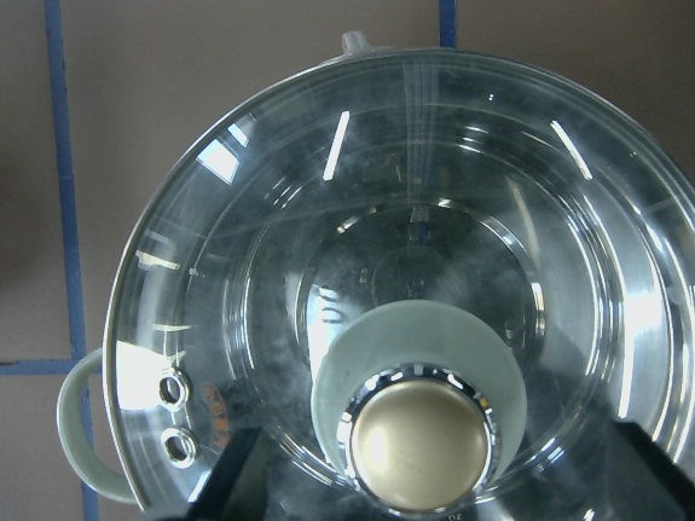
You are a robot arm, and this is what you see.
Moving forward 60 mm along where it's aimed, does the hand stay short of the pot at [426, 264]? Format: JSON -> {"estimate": true}
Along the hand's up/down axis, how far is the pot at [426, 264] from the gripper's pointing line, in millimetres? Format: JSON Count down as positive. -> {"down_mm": -29}
